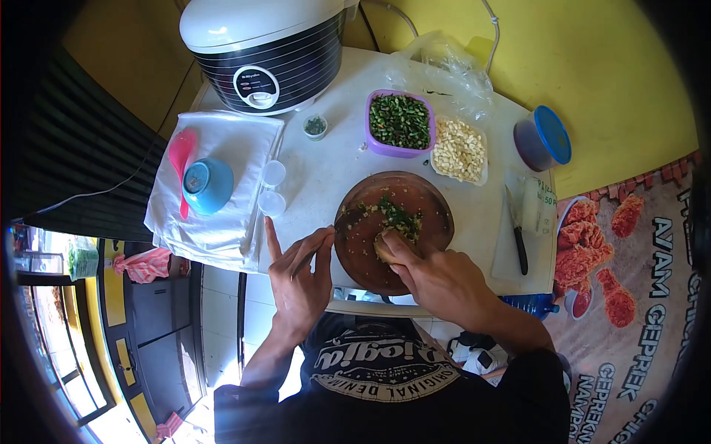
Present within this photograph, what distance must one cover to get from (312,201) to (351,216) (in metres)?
0.074

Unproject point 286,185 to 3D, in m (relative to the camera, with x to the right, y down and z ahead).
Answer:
(-0.123, -0.055, 0.362)

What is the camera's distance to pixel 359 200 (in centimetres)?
35.3

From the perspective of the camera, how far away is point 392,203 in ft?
1.184

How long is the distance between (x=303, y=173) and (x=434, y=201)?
0.224 m

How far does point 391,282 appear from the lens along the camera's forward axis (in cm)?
34.8

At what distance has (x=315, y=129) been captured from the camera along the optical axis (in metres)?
0.353

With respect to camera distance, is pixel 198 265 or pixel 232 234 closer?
pixel 232 234

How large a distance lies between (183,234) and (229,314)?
1086mm

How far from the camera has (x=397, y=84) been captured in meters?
0.371

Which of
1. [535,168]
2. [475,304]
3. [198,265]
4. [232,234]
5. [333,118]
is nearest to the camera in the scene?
[475,304]

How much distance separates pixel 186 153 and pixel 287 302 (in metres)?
0.337

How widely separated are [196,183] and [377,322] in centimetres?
43.1

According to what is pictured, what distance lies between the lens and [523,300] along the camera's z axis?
3.676ft

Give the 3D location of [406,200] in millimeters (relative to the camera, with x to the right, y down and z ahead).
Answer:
(76, -30, 367)

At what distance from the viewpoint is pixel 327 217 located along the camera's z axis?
14.45 inches

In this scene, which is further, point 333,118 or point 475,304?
point 333,118

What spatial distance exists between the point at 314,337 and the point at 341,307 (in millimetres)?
112

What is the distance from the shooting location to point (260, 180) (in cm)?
35.2

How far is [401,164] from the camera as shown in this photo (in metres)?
0.393

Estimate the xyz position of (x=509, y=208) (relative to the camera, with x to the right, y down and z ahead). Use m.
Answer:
(0.312, -0.022, 0.403)

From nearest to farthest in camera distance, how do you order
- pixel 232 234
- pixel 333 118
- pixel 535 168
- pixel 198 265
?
pixel 232 234, pixel 333 118, pixel 535 168, pixel 198 265

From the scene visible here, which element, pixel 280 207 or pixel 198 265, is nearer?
pixel 280 207
